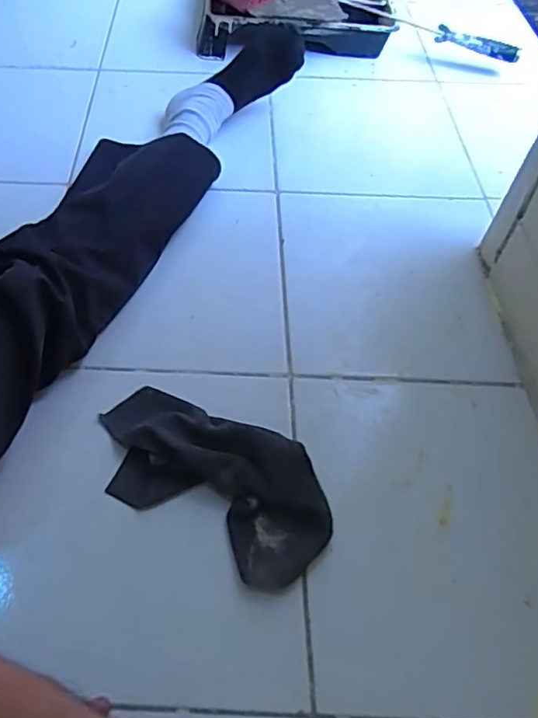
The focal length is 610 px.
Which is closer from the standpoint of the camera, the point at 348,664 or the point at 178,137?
the point at 348,664

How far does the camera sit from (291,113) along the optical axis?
37.60 inches

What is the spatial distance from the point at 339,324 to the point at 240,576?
0.304m

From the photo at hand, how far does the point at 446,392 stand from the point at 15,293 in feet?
1.527

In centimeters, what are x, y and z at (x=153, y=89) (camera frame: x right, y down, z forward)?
(-19.6, -45.9, 96.0)

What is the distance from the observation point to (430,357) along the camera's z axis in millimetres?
730

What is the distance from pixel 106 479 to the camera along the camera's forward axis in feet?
2.030

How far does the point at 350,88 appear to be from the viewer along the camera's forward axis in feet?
3.311

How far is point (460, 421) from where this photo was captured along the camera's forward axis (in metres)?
0.692

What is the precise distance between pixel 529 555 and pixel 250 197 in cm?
52.0

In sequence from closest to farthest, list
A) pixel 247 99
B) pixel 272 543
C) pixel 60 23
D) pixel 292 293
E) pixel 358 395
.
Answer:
pixel 272 543 < pixel 358 395 < pixel 292 293 < pixel 247 99 < pixel 60 23

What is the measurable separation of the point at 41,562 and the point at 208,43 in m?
0.864

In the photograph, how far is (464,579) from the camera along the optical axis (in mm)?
614

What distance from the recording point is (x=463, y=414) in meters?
0.696

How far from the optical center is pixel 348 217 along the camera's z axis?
2.786 feet

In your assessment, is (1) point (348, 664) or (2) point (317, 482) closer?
(1) point (348, 664)

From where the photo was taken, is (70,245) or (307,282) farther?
(307,282)

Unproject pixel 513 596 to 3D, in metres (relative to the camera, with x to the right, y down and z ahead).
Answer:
(0.208, 0.196, 0.613)

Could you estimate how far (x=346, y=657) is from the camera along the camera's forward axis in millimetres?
570

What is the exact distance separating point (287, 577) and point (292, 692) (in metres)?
0.080

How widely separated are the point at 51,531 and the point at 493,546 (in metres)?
0.406

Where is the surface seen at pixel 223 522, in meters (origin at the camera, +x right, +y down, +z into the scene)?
(-0.046, 0.144, 0.605)

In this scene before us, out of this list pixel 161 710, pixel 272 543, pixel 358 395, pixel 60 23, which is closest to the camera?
pixel 161 710
